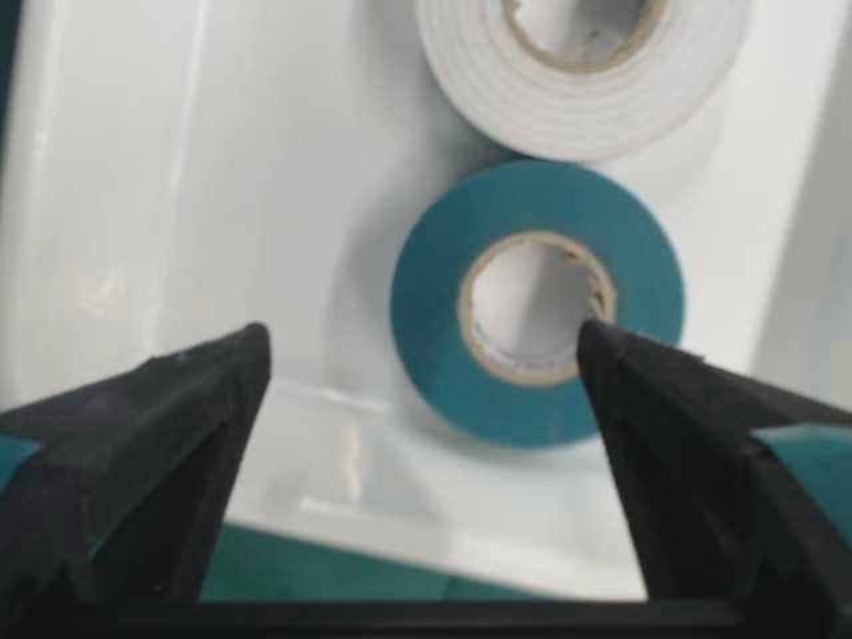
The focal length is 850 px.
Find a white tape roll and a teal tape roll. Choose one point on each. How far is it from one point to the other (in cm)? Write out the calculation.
White tape roll: at (569, 80), depth ≈ 19.8 cm
Teal tape roll: at (546, 199), depth ≈ 20.2 cm
Difference across the image ≈ 2.7 cm
Depth difference = 20.2 − 19.8 = 0.4 cm
Total distance = √(difference across the image² + depth difference²) = √(2.7² + 0.4²) = 2.7 cm
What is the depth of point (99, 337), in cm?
21.9
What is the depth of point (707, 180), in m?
0.218
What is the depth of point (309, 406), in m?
0.234
